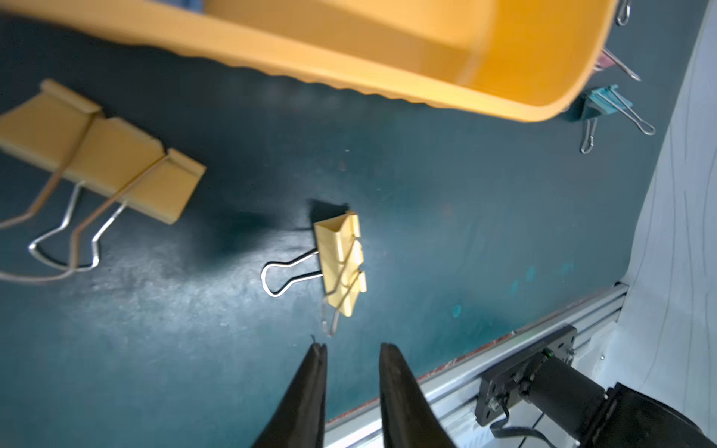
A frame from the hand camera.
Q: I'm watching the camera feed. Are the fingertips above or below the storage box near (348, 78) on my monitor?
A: The fingertips appear below the storage box near (348, 78) in the photo.
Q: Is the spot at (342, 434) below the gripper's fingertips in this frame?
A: Yes.
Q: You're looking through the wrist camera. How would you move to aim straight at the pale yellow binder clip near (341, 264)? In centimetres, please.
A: Approximately 0.8 centimeters left and 0.0 centimeters up.
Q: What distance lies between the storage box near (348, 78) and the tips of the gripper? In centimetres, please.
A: Close to 9.0 centimeters.
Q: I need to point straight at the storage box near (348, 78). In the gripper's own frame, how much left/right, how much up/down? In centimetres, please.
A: It's 0.2 centimeters left and 8.9 centimeters up in the gripper's frame.
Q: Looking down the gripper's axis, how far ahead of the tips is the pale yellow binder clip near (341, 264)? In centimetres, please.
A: 5.4 centimeters in the pointing direction.
